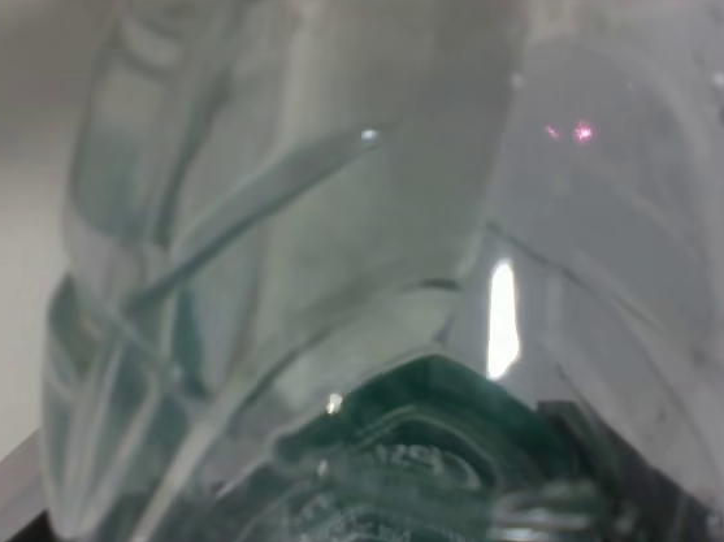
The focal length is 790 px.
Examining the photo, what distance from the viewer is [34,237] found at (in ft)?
0.70

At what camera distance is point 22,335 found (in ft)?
0.74

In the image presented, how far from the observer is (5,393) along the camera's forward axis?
22.9 centimetres

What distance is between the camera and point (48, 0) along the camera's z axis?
0.607 feet

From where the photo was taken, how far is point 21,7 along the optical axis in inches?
7.06

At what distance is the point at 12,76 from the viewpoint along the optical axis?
18.5 cm

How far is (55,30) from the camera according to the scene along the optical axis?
0.625 ft

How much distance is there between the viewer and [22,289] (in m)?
0.22
